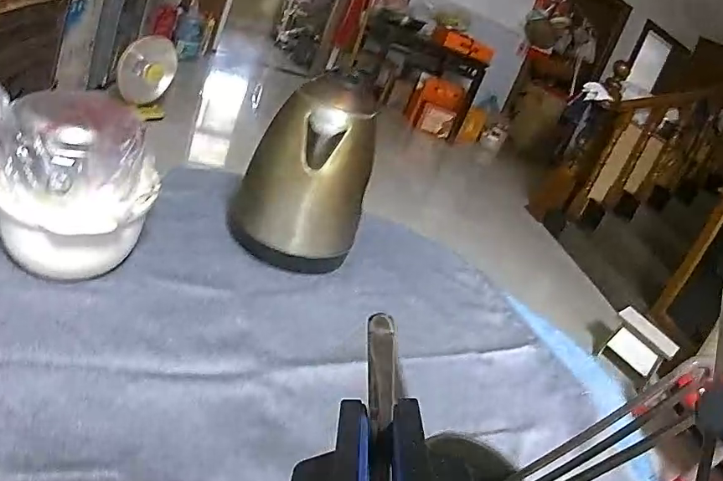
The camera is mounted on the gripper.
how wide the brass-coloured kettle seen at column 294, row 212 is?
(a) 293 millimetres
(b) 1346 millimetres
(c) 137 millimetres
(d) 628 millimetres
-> c
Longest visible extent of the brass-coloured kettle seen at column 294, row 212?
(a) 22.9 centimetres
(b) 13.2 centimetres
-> a
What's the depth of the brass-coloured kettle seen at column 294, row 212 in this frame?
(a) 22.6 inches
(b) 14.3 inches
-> a
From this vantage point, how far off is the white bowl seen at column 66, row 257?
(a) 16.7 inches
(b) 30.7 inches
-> a
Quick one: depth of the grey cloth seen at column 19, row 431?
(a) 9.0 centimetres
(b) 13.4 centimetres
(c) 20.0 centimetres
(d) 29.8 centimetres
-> d
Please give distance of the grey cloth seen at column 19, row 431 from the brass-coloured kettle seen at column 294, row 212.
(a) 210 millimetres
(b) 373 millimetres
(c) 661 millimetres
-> b
